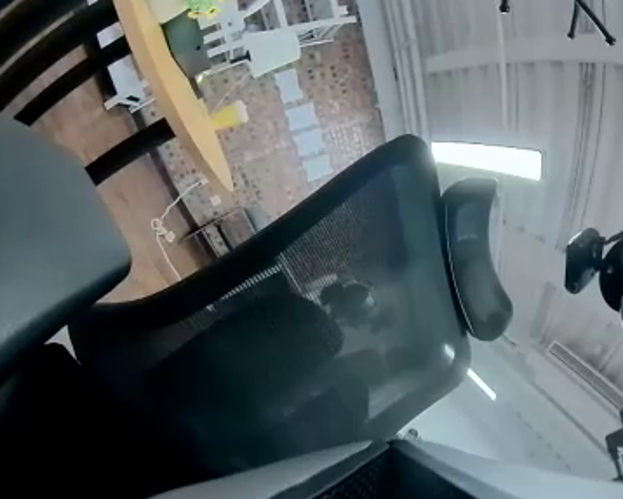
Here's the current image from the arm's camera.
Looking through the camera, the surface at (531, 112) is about 1.53 metres away.
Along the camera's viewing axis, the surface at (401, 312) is 0.40 metres out.
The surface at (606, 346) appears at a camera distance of 1.22 metres.
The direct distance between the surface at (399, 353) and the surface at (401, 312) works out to 0.08 metres.
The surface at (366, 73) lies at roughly 2.54 metres from the camera.
